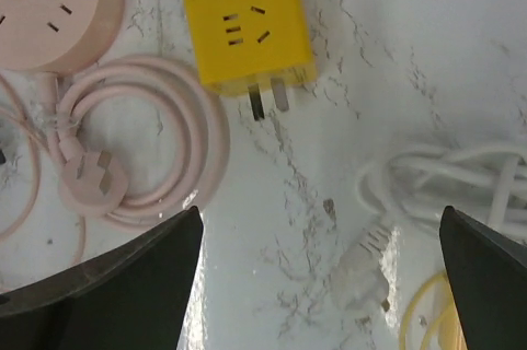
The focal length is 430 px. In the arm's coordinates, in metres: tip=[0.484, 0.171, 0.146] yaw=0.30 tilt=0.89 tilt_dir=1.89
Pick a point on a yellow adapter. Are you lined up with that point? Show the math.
Yellow adapter: pixel (247, 23)
Going straight down, the gripper lands at: (325, 199)
Offset right in the picture ≈ -0.037 m
Offset up in the picture ≈ 0.092 m
Picture right, in the arm's axes = (cos(yaw), sin(yaw)) = (cos(0.30), sin(0.30)) = (0.955, 0.296)
Picture up, in the arm's axes = (-sin(yaw), cos(yaw)) = (-0.296, 0.955)
Move = offset right * picture right + offset up * picture up = -0.037 * (0.955, 0.296) + 0.092 * (-0.296, 0.955) = (-0.063, 0.077) m
Target = tip + move = (0.484, 0.171) + (-0.063, 0.077) = (0.421, 0.248) m
Distance to move = sqrt((-0.063)^2 + 0.077^2) = 0.099 m
Lined up (within 0.02 m)? 0.099 >= 0.02, so no
